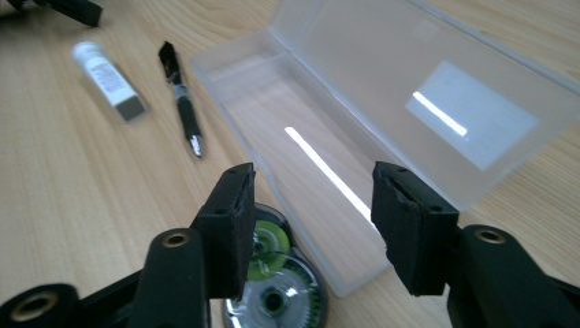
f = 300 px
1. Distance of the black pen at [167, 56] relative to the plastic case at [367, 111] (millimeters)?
181 mm
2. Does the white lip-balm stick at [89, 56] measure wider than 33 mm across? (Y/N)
N
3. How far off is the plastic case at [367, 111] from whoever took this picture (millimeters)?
204 mm
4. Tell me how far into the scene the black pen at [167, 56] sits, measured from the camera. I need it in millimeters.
262 mm
